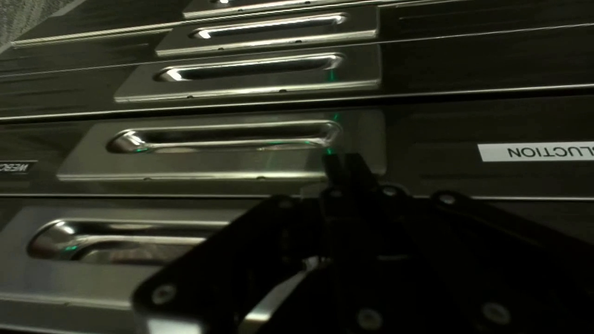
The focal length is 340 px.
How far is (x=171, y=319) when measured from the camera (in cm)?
7.4

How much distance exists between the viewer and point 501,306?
0.228 feet

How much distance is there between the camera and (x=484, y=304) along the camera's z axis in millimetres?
70

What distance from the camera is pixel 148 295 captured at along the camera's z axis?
0.080 meters

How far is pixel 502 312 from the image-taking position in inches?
2.68
